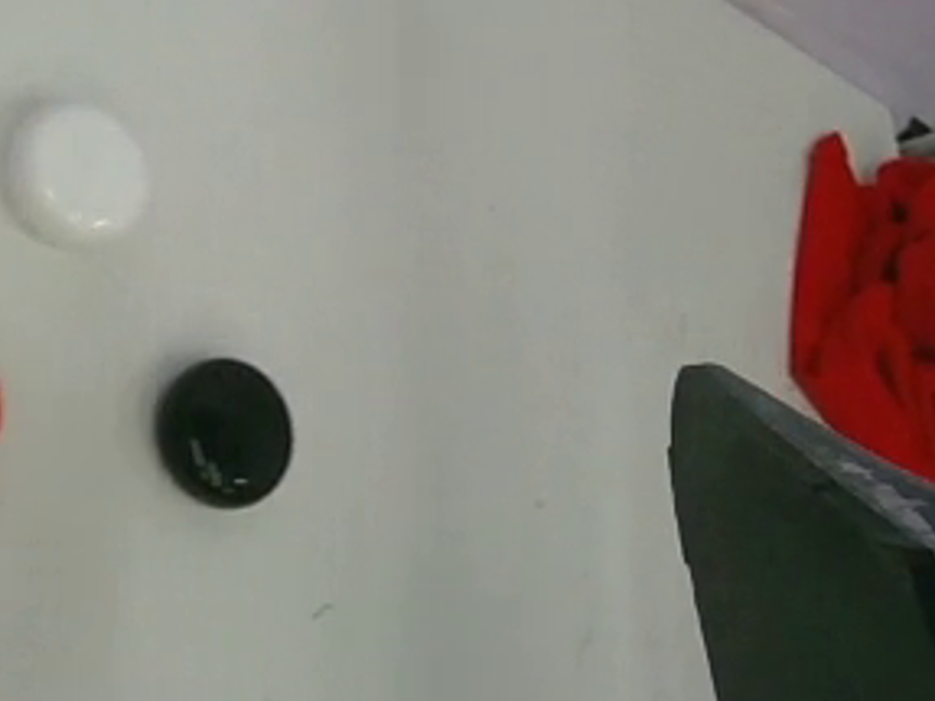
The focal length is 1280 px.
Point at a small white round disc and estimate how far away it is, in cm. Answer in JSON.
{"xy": [76, 167], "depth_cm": 40.0}
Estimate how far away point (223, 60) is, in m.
0.481
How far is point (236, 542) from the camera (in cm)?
41.7
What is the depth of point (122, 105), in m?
0.443
